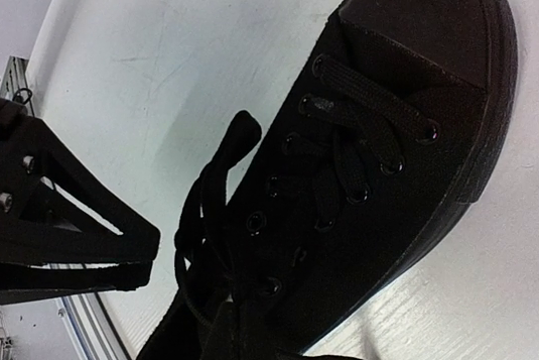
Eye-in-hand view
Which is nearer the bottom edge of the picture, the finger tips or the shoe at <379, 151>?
the finger tips
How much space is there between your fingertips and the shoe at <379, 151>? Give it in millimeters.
67
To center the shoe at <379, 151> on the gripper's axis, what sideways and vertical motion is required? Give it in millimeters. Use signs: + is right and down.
[45, -34]
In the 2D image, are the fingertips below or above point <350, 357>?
above
